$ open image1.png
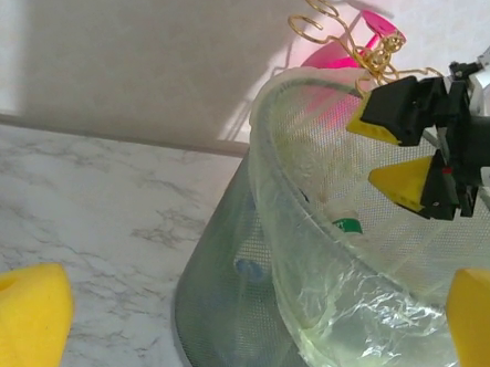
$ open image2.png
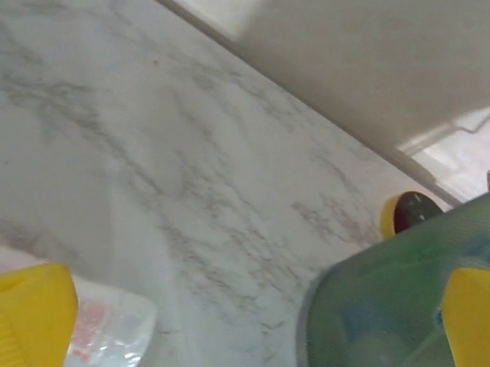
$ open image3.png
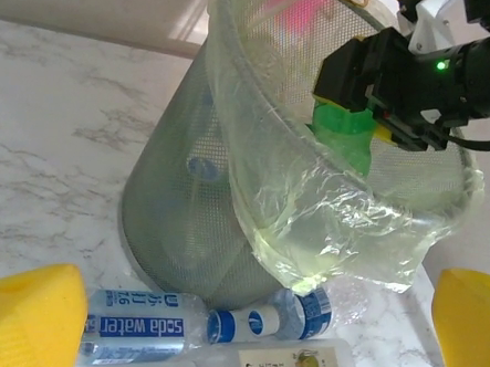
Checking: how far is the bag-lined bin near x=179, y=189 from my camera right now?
36.3 centimetres
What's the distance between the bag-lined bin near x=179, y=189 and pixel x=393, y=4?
60.8 centimetres
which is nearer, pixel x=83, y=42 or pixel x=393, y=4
pixel x=83, y=42
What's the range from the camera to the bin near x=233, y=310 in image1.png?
39.4 centimetres
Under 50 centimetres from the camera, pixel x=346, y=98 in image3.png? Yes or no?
yes
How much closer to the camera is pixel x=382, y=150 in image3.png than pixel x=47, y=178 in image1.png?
11.2 centimetres
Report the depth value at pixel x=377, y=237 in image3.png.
26.8 centimetres
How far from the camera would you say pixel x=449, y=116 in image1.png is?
32.2 centimetres
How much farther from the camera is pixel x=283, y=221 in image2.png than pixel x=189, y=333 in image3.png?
9.8 centimetres
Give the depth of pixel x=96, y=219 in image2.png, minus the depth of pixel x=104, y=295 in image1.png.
-10.7 centimetres
